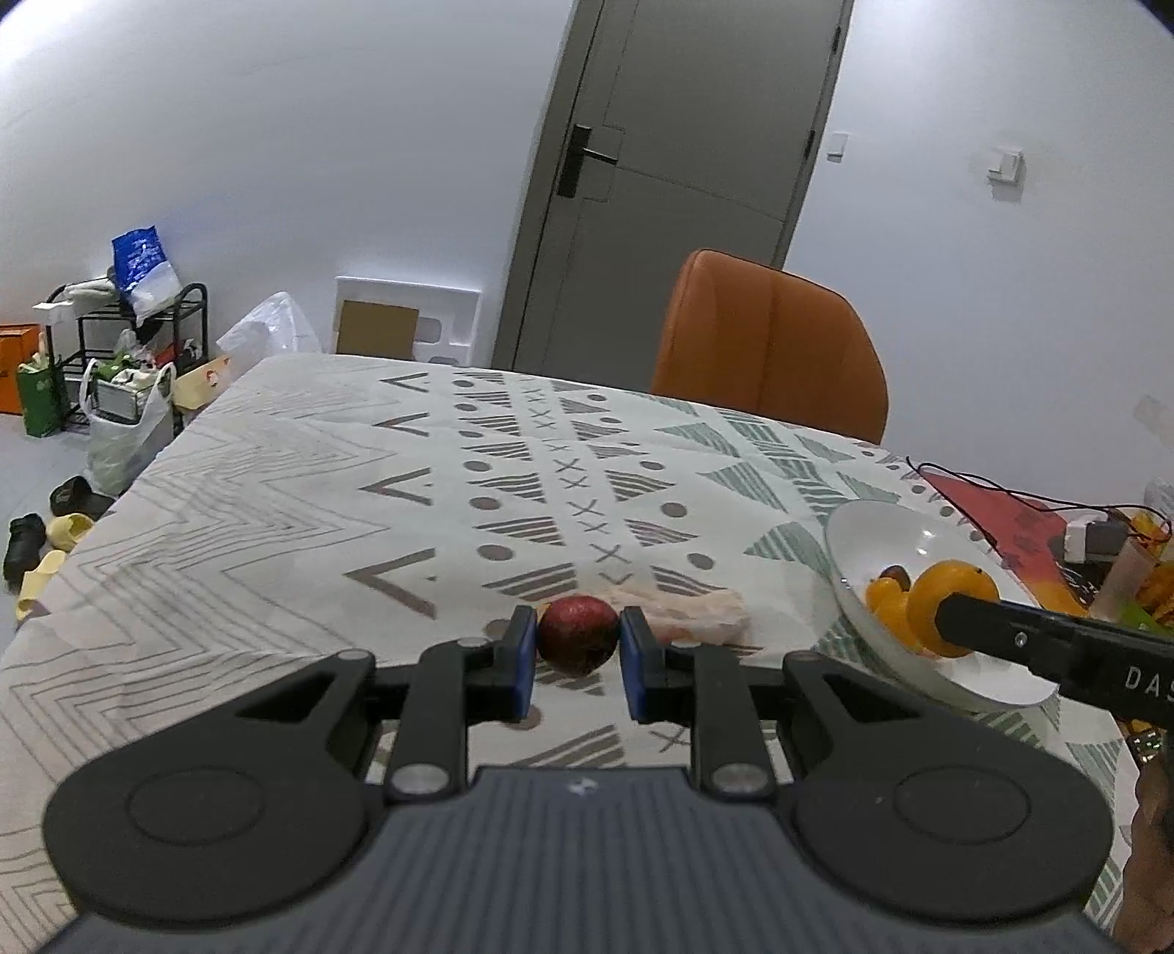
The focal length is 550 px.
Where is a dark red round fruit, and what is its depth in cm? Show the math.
Position in the image: (578, 635)
Endpoints: (564, 672), (590, 595)
Apparent span = √((590 − 564)² + (672 − 595)²) = 81 px
Physical span ≈ 2.1 cm
Depth = focal length × physical span ÷ apparent span = 550 × 2.1 ÷ 81 = 14.3 cm
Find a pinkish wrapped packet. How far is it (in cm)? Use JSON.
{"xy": [698, 613], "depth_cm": 26.0}
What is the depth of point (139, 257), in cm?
113.4
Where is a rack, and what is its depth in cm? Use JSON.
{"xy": [191, 293], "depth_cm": 134.2}
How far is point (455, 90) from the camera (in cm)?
123.7
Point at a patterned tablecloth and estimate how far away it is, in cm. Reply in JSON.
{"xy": [309, 500], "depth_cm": 28.2}
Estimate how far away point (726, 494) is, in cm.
39.1
